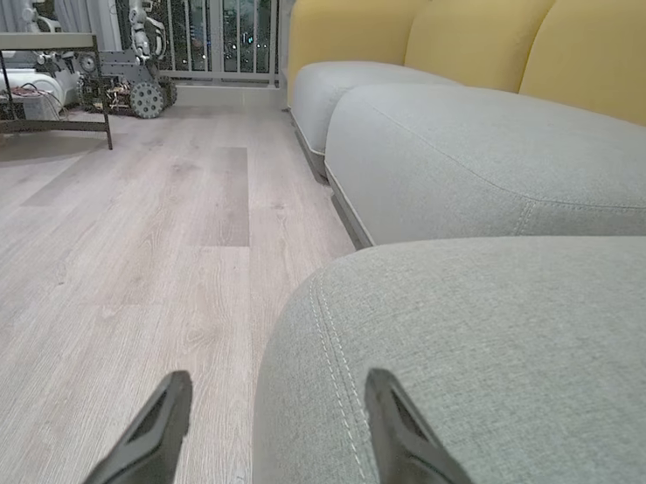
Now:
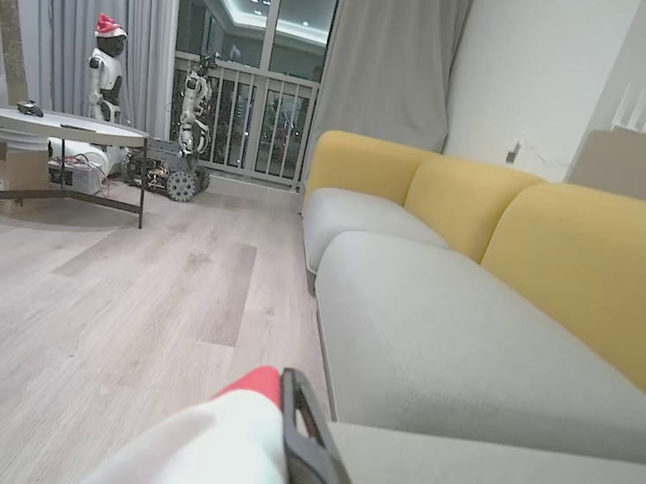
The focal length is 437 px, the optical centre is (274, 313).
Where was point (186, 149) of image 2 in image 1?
[144, 54]
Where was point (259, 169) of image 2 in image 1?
[229, 68]
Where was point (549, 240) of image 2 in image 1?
[605, 41]
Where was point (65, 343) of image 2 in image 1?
[51, 272]
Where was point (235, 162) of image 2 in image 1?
[201, 65]
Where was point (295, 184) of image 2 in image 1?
[272, 78]
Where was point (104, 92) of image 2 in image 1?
[37, 5]
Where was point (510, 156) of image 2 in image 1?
out of view
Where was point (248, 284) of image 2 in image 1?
[247, 182]
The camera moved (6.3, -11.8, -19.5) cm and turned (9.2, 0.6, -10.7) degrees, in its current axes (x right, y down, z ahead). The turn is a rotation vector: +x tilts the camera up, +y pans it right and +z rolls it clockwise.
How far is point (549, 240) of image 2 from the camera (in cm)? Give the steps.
Same point in image 1: (605, 41)
Lens distortion: too large to triangulate
Estimated depth ≈ 138.2 cm
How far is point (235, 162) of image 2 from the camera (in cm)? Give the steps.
Same point in image 1: (201, 65)
Lens distortion: small
With the camera's turn undone = (201, 65) rotated by (-9.2, -0.6, 10.7) degrees = (240, 141)
Parallax in y = 141 - 162 = -21 px
Pixels from centre = 141 - 313 = -172 px
Depth = (focal length × move down - pixels from centre × move ahead) / parallax = (437 × (-11.8) - (-172) × (-19.5)) / (-21) = (-5156.6 - 3354) / (-21) = -8510.6 / (-21) = 405.3 cm
